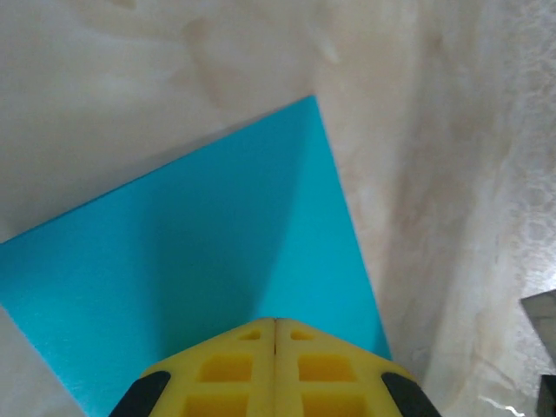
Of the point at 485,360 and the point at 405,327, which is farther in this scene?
the point at 485,360

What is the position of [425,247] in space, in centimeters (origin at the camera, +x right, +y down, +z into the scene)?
(7.6, 1.8, 16.8)

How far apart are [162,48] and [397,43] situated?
107mm

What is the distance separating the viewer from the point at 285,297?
0.109 meters

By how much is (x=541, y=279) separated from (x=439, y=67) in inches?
10.50

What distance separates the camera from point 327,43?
0.381 ft

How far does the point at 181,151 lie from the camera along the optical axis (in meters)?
0.084

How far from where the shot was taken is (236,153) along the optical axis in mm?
95

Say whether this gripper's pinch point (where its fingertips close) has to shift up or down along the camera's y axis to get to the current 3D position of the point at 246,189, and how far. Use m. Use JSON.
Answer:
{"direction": "up", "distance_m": 0.040}

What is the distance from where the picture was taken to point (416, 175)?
0.522 ft

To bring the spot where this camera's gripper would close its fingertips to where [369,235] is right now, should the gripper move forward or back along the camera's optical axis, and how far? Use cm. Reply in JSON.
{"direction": "forward", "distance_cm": 4.4}

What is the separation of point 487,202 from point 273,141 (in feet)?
0.600

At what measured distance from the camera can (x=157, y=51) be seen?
0.080 meters

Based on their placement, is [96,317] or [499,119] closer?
[96,317]

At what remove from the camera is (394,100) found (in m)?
0.145

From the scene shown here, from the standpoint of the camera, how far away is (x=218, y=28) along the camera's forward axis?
89mm

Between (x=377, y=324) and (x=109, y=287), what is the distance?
110 mm

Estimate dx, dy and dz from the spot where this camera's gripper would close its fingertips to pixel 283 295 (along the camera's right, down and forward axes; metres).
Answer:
(0.003, -0.007, 0.015)

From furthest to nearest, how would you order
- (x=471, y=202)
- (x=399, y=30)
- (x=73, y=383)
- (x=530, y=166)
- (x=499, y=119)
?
1. (x=530, y=166)
2. (x=499, y=119)
3. (x=471, y=202)
4. (x=399, y=30)
5. (x=73, y=383)

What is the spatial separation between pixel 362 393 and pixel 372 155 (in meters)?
0.097

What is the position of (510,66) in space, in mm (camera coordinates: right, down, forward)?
(166, -101, 236)

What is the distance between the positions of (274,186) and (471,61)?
0.537 ft

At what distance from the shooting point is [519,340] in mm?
283

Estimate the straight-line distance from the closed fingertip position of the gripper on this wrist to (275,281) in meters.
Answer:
0.018

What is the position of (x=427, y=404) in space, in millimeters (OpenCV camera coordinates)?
(26, 32, 56)

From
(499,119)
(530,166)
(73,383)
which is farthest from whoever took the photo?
(530,166)
